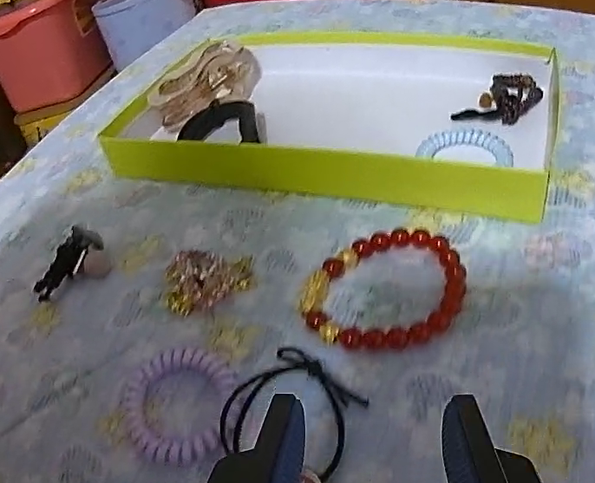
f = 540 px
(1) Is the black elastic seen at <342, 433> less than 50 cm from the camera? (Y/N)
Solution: Y
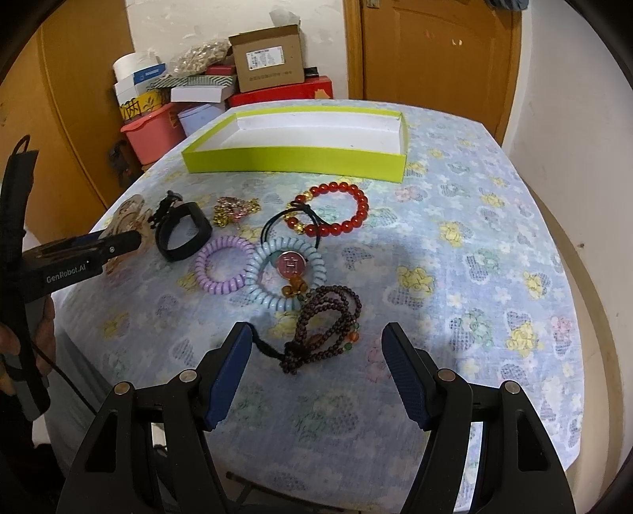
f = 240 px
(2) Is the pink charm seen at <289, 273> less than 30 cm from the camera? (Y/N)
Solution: Y
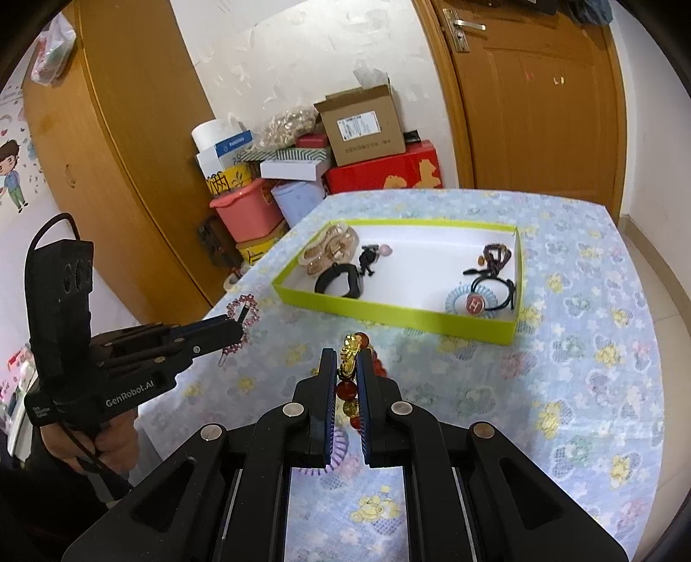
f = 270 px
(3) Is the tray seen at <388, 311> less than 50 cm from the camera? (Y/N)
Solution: Y
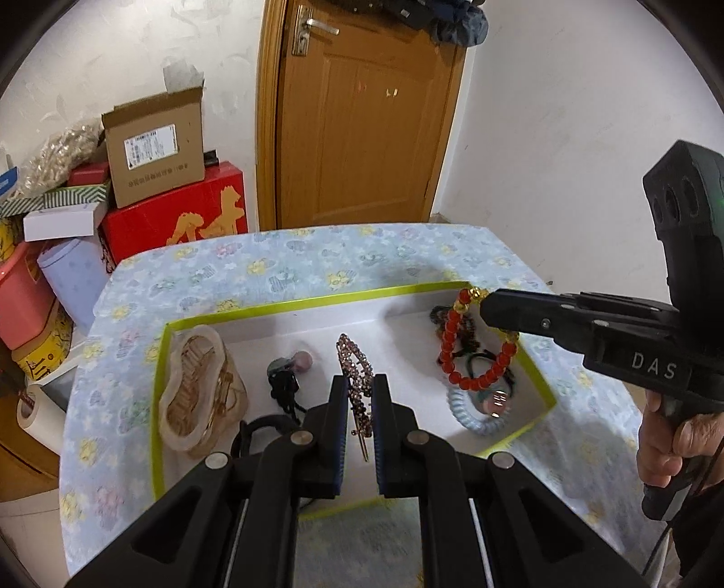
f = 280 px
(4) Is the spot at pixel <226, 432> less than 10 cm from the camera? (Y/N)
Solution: N
